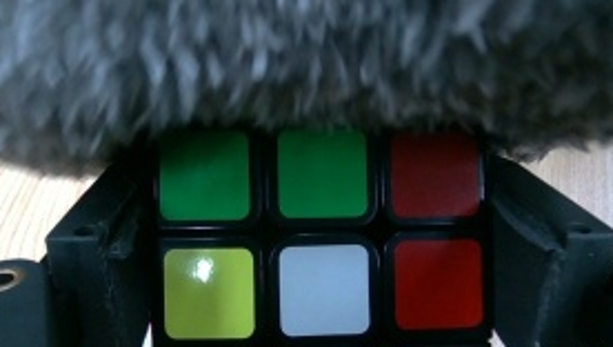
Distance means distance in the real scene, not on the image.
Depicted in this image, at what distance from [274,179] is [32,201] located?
0.586 feet

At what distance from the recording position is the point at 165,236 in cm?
8.3

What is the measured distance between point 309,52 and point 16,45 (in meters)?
0.05

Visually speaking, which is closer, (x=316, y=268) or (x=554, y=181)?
(x=316, y=268)

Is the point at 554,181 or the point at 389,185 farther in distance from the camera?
the point at 554,181

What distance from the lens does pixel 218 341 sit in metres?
0.08

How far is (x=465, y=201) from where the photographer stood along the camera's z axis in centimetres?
8.7

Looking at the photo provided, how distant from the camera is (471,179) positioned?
88 mm

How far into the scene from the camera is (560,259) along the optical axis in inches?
2.74

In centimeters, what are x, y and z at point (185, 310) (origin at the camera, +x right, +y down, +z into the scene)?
(-2.1, 2.4, 8.1)

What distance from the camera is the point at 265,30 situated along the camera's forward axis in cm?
7.9

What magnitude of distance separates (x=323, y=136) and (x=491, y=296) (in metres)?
0.04

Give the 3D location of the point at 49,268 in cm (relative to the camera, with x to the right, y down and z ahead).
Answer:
(-3.8, 1.4, 6.9)

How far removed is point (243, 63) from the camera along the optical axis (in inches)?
3.22

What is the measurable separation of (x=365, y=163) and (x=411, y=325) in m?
0.03

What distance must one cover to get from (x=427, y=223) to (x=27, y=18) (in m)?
0.07

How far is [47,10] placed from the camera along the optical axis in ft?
0.24

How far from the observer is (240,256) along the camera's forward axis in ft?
0.28

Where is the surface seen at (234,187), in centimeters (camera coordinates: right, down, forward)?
(-1.3, 0.3, 8.4)

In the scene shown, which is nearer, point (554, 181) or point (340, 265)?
point (340, 265)
